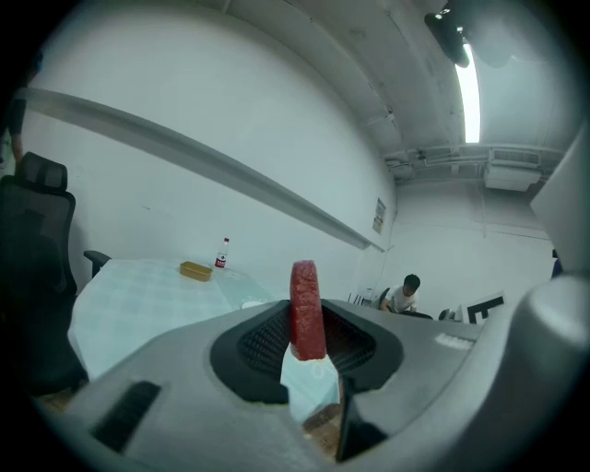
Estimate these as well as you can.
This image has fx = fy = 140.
* **the small bottle z distance from camera (millimetres):** 836
* **width of the meat in scene (millimetres):** 22
* **Euclidean the meat near (307, 303)–the small bottle near (223, 254) (millimetres):** 889
